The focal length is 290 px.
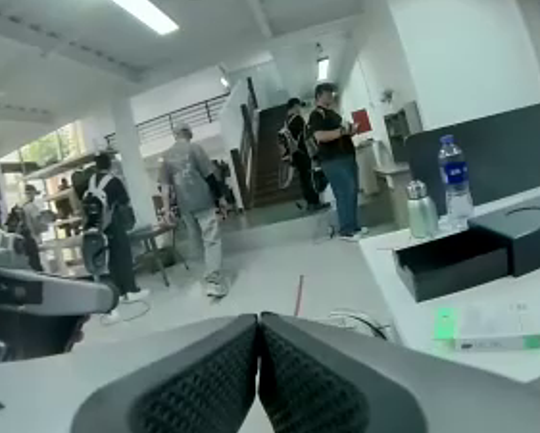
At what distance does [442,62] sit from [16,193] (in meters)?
6.088

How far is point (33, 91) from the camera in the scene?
300.3cm

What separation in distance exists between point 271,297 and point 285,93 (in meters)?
2.967

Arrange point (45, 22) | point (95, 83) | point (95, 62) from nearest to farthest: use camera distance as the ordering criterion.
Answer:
point (45, 22)
point (95, 62)
point (95, 83)

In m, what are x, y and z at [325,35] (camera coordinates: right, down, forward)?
(0.790, -2.457, 3.481)

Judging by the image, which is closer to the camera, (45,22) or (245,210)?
(45,22)

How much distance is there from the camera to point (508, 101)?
2.214 m

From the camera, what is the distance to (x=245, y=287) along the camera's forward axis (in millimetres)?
2763

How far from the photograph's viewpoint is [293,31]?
3371 millimetres

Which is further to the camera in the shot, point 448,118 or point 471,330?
point 448,118

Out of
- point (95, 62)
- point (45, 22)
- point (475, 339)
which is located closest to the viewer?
point (475, 339)

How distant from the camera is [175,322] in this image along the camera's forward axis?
2.301 meters

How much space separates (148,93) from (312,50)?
8.404 feet

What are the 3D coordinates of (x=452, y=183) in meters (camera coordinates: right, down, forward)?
(0.435, -0.067, 0.628)

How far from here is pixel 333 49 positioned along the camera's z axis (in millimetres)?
3755

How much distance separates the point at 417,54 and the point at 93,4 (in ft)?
10.055

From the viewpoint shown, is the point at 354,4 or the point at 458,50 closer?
the point at 458,50

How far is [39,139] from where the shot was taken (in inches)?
145.94

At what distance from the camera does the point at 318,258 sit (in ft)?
10.117

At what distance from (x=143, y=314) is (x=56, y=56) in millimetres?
2785

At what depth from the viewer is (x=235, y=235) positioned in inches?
157.35

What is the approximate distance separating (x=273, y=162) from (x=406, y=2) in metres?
2.636

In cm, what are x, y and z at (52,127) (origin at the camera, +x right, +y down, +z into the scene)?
(-336.1, -126.3, 370.2)
